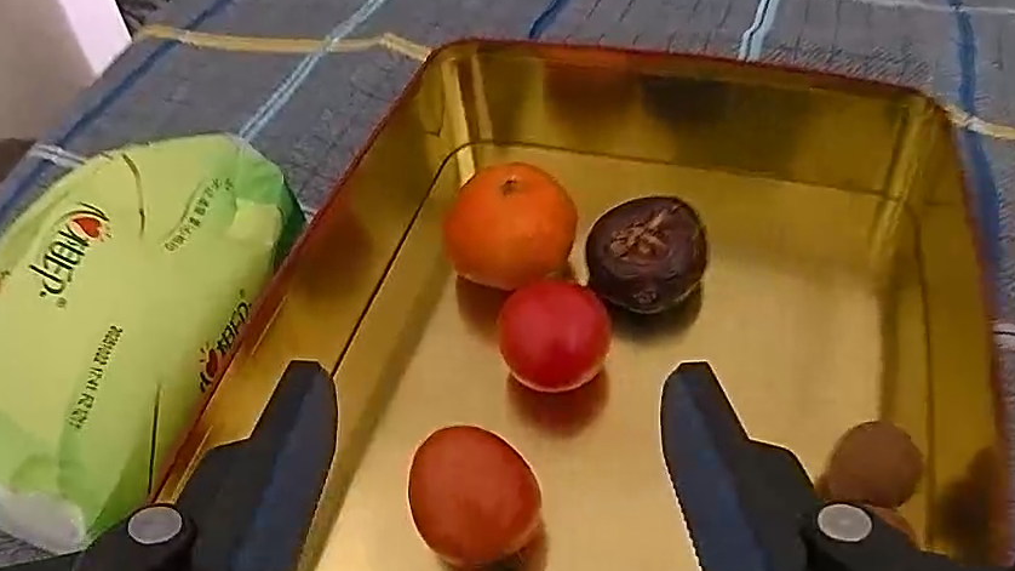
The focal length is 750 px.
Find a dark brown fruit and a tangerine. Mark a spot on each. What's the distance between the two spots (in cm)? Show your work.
Dark brown fruit: at (647, 252), depth ≈ 21.5 cm
Tangerine: at (511, 226), depth ≈ 21.6 cm
Gap in the image plane ≈ 4.1 cm
Depth gap = 21.6 - 21.5 = 0.1 cm
Straight-line distance = sqrt(gap in the image plane^2 + depth gap^2) = sqrt(4.1^2 + 0.1^2) = 4.1 cm
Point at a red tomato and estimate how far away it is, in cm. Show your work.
Location: (556, 335)
Edges: (498, 336), (611, 336)
Size in the image = 611 - 498 = 113 px
True size ≈ 3.0 cm
Distance = focal length * true size / size in the image = 750 * 3.0 / 113 = 19.9 cm
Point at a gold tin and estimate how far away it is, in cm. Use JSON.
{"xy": [972, 213], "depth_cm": 17.2}
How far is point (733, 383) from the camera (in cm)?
20.4
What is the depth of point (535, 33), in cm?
35.2
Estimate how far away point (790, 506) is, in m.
0.077
